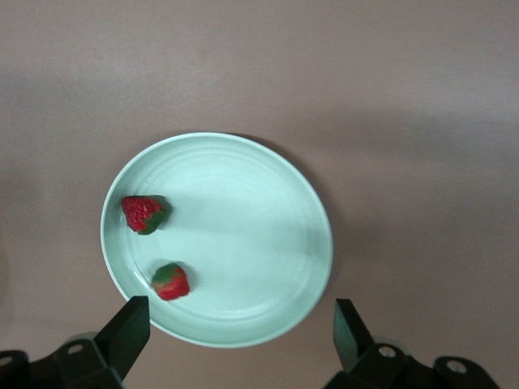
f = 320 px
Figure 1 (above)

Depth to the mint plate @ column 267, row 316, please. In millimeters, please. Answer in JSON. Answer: {"estimate_mm": 292}
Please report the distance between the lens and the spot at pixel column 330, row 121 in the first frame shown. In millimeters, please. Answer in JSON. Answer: {"estimate_mm": 251}
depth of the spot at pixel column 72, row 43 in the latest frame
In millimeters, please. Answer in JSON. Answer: {"estimate_mm": 251}
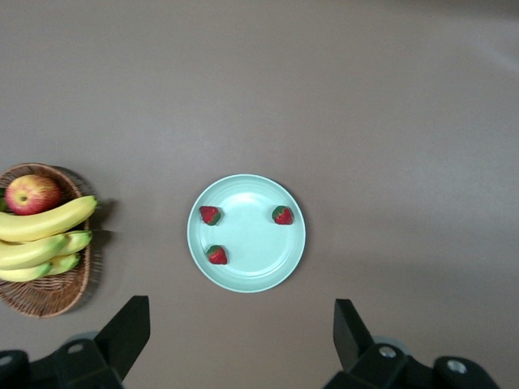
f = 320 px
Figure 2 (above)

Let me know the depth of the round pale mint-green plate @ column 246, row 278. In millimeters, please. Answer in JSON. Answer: {"estimate_mm": 538}
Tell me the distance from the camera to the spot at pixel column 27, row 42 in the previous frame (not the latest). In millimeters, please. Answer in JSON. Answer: {"estimate_mm": 254}
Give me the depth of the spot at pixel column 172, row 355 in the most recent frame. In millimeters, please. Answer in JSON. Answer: {"estimate_mm": 574}
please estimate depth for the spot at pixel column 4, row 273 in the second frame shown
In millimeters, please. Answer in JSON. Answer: {"estimate_mm": 509}
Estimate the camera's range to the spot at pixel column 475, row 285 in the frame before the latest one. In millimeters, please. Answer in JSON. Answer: {"estimate_mm": 281}
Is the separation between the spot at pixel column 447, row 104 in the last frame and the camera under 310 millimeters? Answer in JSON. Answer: {"estimate": false}
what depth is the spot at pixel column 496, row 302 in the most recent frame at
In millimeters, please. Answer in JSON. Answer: {"estimate_mm": 508}
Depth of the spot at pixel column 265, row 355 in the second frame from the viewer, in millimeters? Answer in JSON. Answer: {"estimate_mm": 554}
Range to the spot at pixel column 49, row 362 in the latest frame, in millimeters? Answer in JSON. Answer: {"estimate_mm": 102}
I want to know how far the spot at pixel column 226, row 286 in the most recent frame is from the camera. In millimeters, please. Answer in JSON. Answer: {"estimate_mm": 531}
